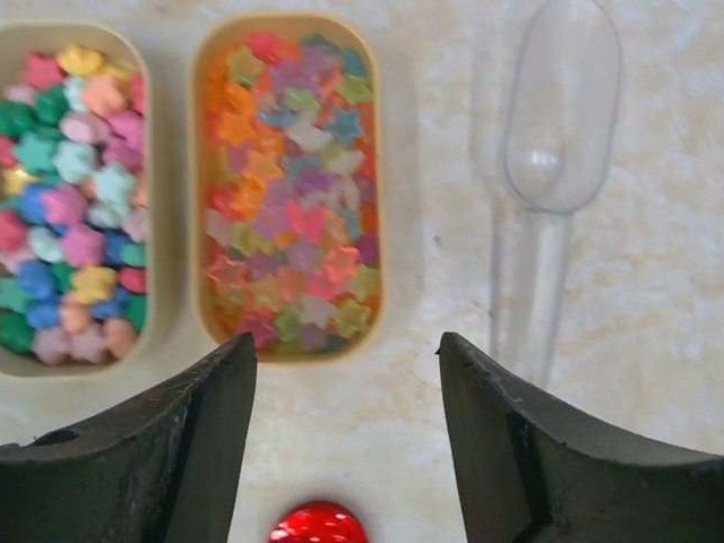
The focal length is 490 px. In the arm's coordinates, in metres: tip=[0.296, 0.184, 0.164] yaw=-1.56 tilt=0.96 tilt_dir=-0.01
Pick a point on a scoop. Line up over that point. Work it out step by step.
Scoop: pixel (558, 125)
Where the gripper would land: (343, 331)
Offset right in the picture ~ 0.137 m
Offset up in the picture ~ 0.132 m
Picture right, in the arm's axes = (cos(yaw), sin(yaw)) = (cos(-1.56), sin(-1.56)) = (0.011, -1.000)
Picture up, in the arm's axes = (-sin(yaw), cos(yaw)) = (1.000, 0.011)
Move = offset right * picture right + offset up * picture up = 0.137 * (0.011, -1.000) + 0.132 * (1.000, 0.011) = (0.134, -0.136) m
Goal = tip + move = (0.296, 0.184) + (0.134, -0.136) = (0.430, 0.048) m
Distance to move = sqrt(0.134**2 + (-0.136)**2) = 0.191 m
Lined up already (within 0.02 m)? 0.191 >= 0.02, so no
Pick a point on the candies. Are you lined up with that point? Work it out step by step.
Candies: pixel (287, 192)
Where the gripper would land: (343, 331)
Offset right in the picture ~ -0.031 m
Offset up in the picture ~ 0.076 m
Picture right, in the arm's axes = (cos(yaw), sin(yaw)) = (cos(-1.56), sin(-1.56)) = (0.011, -1.000)
Picture up, in the arm's axes = (-sin(yaw), cos(yaw)) = (1.000, 0.011)
Move = offset right * picture right + offset up * picture up = -0.031 * (0.011, -1.000) + 0.076 * (1.000, 0.011) = (0.076, 0.032) m
Goal = tip + move = (0.296, 0.184) + (0.076, 0.032) = (0.372, 0.216) m
Distance to move = sqrt(0.076**2 + 0.032**2) = 0.082 m
Lined up (within 0.02 m)? 0.082 >= 0.02, so no
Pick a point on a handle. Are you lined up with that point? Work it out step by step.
Handle: pixel (526, 283)
Where the gripper would land: (343, 331)
Offset right in the picture ~ 0.115 m
Offset up in the picture ~ 0.030 m
Picture right, in the arm's axes = (cos(yaw), sin(yaw)) = (cos(-1.56), sin(-1.56)) = (0.011, -1.000)
Picture up, in the arm's axes = (-sin(yaw), cos(yaw)) = (1.000, 0.011)
Move = offset right * picture right + offset up * picture up = 0.115 * (0.011, -1.000) + 0.030 * (1.000, 0.011) = (0.031, -0.115) m
Goal = tip + move = (0.296, 0.184) + (0.031, -0.115) = (0.327, 0.069) m
Distance to move = sqrt(0.031**2 + (-0.115)**2) = 0.119 m
Lined up (within 0.02 m)? 0.119 >= 0.02, so no
